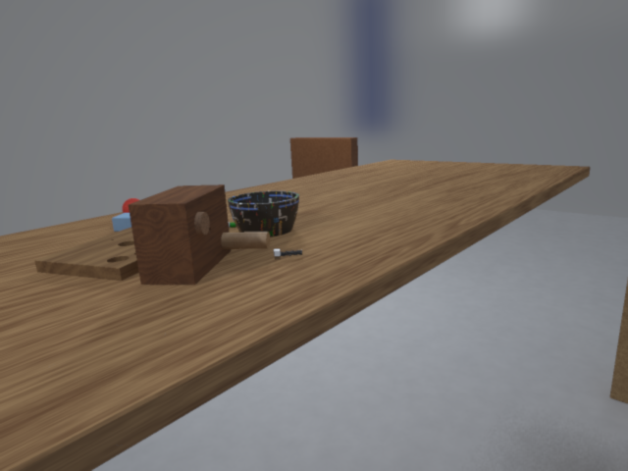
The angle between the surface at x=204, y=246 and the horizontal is 90 degrees.
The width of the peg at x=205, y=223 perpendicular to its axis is 3 centimeters.
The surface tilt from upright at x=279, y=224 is 19 degrees.
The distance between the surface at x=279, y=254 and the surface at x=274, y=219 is 11 centimeters.
